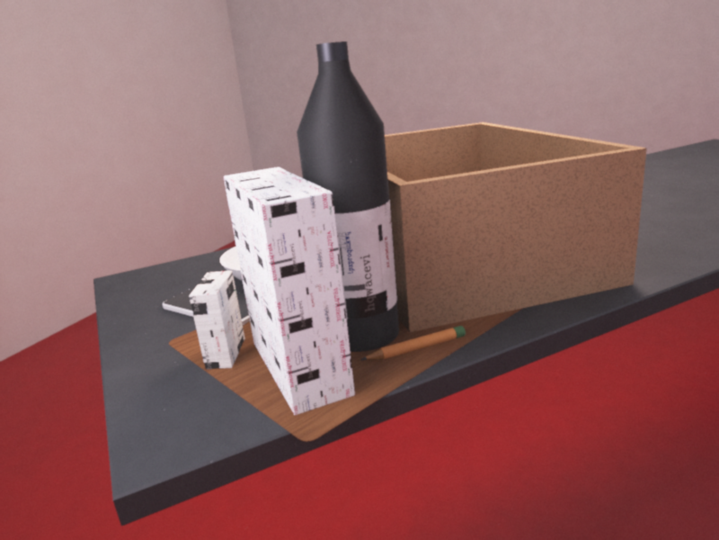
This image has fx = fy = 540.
Input: depth from camera for the box at column 217, row 319
Answer in millimeters. A rough figure will do. Digits only.
Output: 555
Input: From the surface at column 360, row 299, how far is the box at column 217, row 319, in millimeters? A rough figure will do. Digits only.
Output: 149
Input: distance camera the bottle at column 359, row 193
Answer in millimeters. A rough figure will do. Digits only.
Output: 523
Input: For my depth test, please say which of the surface at column 448, row 402 and the marker at column 417, row 343 is the farther object.
Output: surface at column 448, row 402
Input: Which is farther from the spot the photo was taken from, the surface at column 608, row 229 or the surface at column 279, row 379?
Output: surface at column 608, row 229
Input: Tell me which of the surface at column 182, row 512 and the surface at column 590, row 344 is more distant from the lens.
Output: surface at column 590, row 344
Input: Please report the distance between the lens and the surface at column 360, row 299. Answer in millimeters. A rough figure will do. Digits only.
Output: 561
Input: Depth to the surface at column 665, row 195, please. Answer in millimeters. A rough figure will do. Digits only.
Output: 1038
